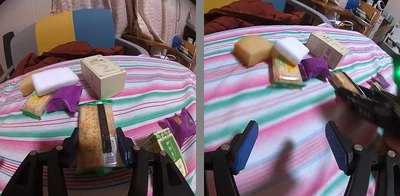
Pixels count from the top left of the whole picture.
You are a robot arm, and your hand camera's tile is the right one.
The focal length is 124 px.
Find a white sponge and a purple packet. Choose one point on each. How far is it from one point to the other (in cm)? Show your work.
White sponge: pixel (291, 50), depth ~ 21.2 cm
Purple packet: pixel (314, 67), depth ~ 23.0 cm
Gap in the image plane ~ 5.2 cm
Depth gap = 23.0 - 21.2 = 1.8 cm
Distance = sqrt(gap in the image plane**2 + depth gap**2) = sqrt(5.2**2 + 1.8**2) = 5.5 cm
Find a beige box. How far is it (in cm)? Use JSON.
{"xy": [326, 48], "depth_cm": 27.2}
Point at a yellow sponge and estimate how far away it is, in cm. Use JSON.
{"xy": [252, 52], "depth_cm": 20.3}
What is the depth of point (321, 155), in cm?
14.9
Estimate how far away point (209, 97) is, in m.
0.16
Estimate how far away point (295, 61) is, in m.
0.22
